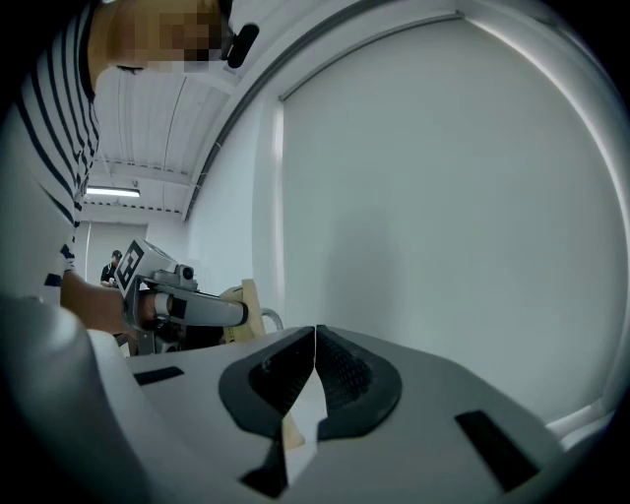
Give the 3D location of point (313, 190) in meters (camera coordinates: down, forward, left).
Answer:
(-0.277, 0.633, 0.011)

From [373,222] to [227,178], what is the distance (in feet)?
3.67

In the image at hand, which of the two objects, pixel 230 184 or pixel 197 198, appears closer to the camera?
pixel 230 184

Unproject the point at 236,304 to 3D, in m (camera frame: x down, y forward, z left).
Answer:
(0.053, 0.136, 0.080)

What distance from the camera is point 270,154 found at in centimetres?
77.3

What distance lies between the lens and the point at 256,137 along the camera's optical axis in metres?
0.72

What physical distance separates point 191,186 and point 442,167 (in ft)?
10.07

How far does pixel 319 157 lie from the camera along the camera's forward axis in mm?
625

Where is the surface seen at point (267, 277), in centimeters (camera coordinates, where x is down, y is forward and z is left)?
(11.5, 67.4, 22.9)

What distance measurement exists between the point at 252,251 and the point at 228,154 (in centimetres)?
114.0

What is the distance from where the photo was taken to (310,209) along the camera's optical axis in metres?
0.64

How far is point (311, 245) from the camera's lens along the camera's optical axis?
2.034ft

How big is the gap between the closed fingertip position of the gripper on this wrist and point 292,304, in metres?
0.60

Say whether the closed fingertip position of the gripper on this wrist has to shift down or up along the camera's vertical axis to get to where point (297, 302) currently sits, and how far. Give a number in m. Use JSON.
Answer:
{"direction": "down", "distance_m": 0.173}

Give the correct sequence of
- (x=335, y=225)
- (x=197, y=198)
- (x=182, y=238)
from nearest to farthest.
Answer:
(x=335, y=225) → (x=197, y=198) → (x=182, y=238)

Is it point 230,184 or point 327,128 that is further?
point 230,184

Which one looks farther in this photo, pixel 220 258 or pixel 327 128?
pixel 220 258

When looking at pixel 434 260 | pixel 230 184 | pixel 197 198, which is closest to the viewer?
pixel 434 260

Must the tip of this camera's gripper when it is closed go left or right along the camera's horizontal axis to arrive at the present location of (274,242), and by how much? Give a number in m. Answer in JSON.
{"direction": "left", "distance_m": 0.204}

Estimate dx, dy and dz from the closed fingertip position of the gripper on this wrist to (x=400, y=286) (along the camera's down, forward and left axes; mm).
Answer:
(48, 293, -255)

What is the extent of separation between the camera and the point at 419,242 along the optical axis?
373mm

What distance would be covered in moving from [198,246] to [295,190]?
1712mm

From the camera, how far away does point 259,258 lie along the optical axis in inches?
25.78

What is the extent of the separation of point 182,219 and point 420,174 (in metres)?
4.65

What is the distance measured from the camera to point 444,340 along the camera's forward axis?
11.93 inches

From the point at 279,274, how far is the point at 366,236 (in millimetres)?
459

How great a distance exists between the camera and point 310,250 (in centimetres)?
62.0
